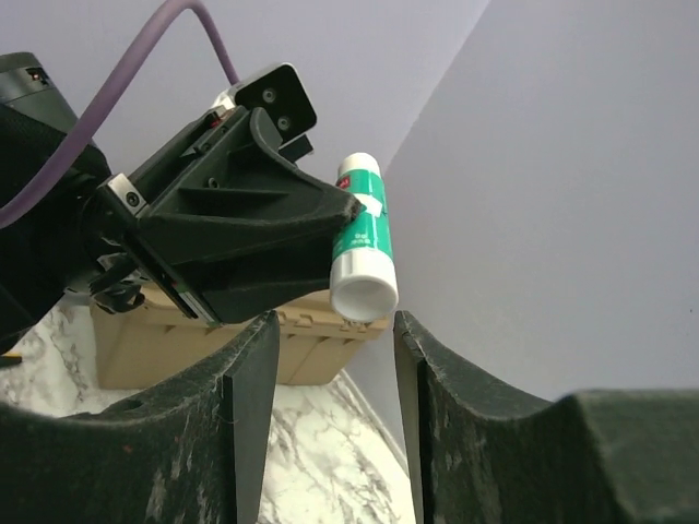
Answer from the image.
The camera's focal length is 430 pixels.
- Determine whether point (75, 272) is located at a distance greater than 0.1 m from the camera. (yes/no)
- Yes
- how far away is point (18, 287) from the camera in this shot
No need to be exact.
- Roughly 0.22 m
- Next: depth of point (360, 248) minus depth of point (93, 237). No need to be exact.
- Roughly -0.09 m
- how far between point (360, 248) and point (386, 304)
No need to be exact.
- Roughly 0.02 m
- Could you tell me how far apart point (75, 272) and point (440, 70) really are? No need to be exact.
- Roughly 0.78 m
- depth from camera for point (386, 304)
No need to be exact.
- Roughly 0.13 m
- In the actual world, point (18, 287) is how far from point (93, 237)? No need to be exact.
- Roughly 0.05 m
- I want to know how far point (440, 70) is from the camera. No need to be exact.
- Roughly 0.83 m
